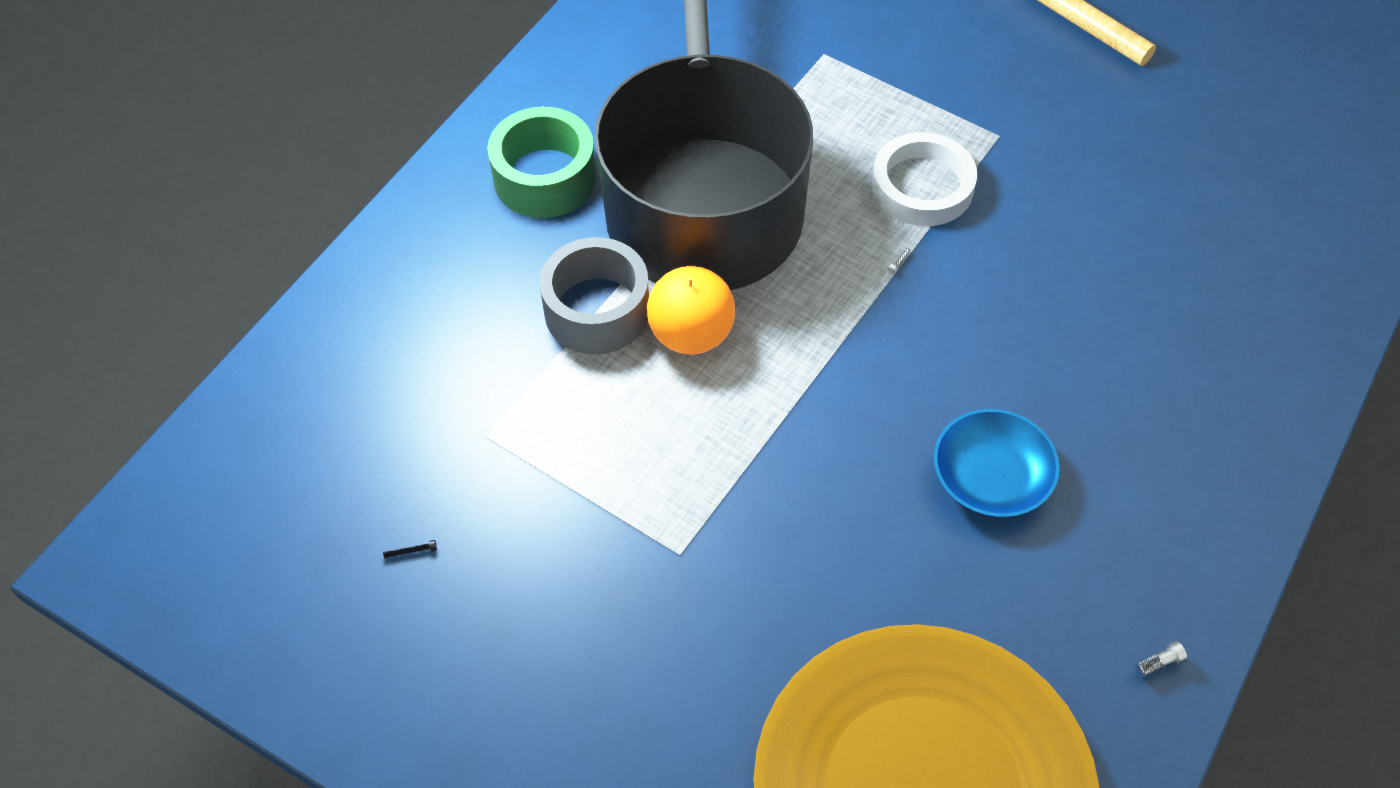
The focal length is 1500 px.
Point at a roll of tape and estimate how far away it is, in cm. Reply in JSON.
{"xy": [537, 137], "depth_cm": 149.7}
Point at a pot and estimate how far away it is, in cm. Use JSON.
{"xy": [705, 162], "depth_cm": 149.5}
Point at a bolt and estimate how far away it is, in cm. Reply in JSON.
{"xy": [411, 549], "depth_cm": 126.1}
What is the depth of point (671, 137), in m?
1.501
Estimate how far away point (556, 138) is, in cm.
149.7
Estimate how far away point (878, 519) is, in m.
1.281
